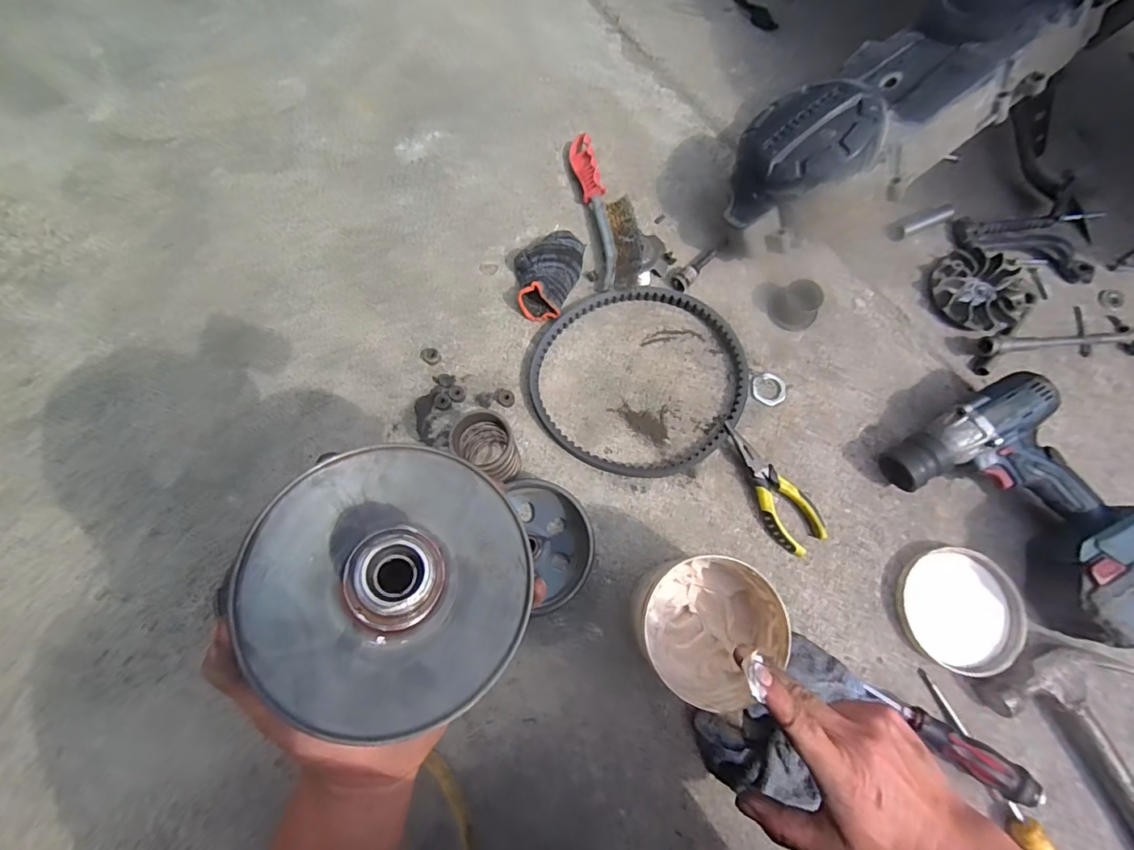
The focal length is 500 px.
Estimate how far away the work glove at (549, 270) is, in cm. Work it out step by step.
Endpoints: (549, 233), (549, 319)
True span ≈ 10.5 cm
Apparent span = 319 − 233 = 86 px
Depth = focal length × true span / apparent span = 500 × 10.5 / 86 = 61.0 cm
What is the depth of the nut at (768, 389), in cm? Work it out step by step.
Endpoints: (750, 389), (787, 389)
True span ≈ 4.4 cm
Apparent span = 787 − 750 = 37 px
Depth = focal length × true span / apparent span = 500 × 4.4 / 37 = 59.5 cm
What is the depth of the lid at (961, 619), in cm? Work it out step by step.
Endpoints: (895, 610), (1026, 610)
True span ≈ 13.7 cm
Apparent span = 1026 − 895 = 131 px
Depth = focal length × true span / apparent span = 500 × 13.7 / 131 = 52.3 cm
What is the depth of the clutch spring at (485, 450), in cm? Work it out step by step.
Endpoints: (455, 424), (520, 468)
True span ≈ 8.1 cm
Apparent span = √((520 − 455)² + (468 − 424)²) = 78 px
Depth = focal length × true span / apparent span = 500 × 8.1 / 78 = 51.9 cm
